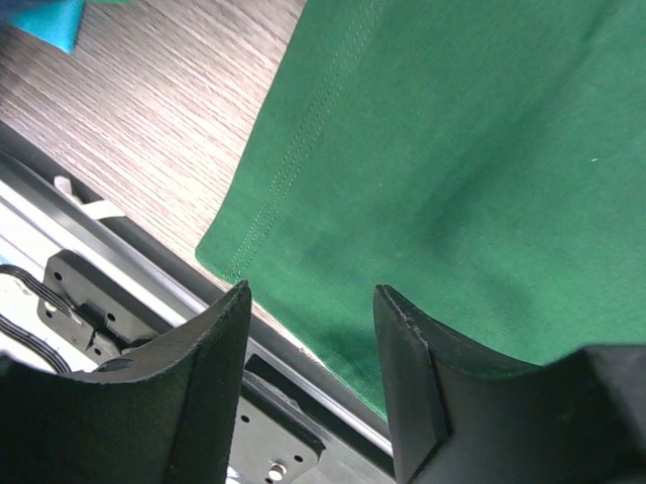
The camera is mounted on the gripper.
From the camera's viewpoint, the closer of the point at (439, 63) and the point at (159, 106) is the point at (439, 63).
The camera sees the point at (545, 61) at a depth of 4.6 inches.
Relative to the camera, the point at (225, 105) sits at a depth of 6.3 inches.
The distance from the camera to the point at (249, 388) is 9.3 inches.
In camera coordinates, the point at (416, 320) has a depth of 4.2 inches.
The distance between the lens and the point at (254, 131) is 6.2 inches.
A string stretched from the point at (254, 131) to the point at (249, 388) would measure 6.0 inches.
